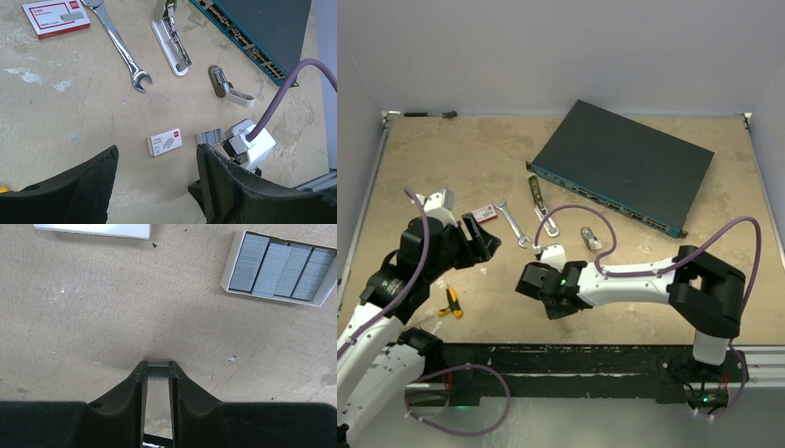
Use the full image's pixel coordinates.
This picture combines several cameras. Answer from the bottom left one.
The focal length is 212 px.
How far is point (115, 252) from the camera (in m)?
0.116
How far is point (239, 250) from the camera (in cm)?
10.1
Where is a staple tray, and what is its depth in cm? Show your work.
Location: (285, 270)
Opposite edges: (279, 300), (291, 240)
Size in pixels = sqrt((291 - 279)**2 + (300 - 240)**2) = 61 px
Real size ~ 3.1 cm
Depth = focal length * real size / size in pixels = 212 * 3.1 / 61 = 10.8 cm
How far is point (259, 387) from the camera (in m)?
0.161
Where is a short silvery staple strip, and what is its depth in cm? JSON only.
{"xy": [159, 364], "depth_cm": 15.1}
